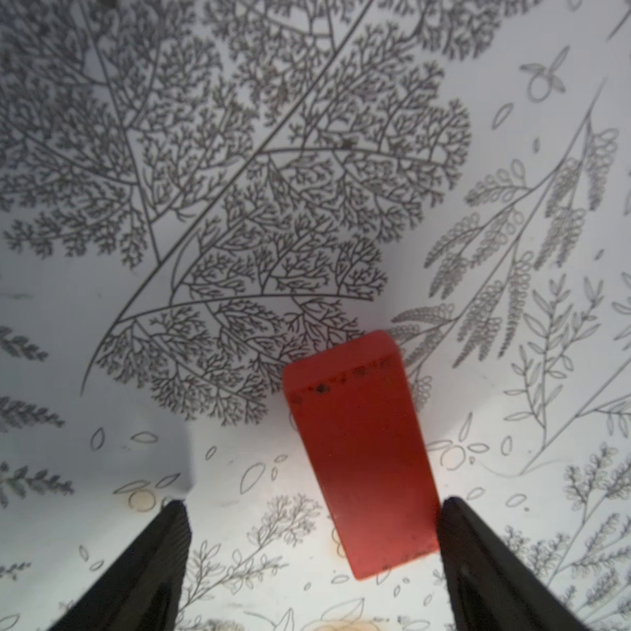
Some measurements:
does the gripper's pointing line pass within 4 cm of the lone red block at (x=364, y=453)
Return JSON.
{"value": true}
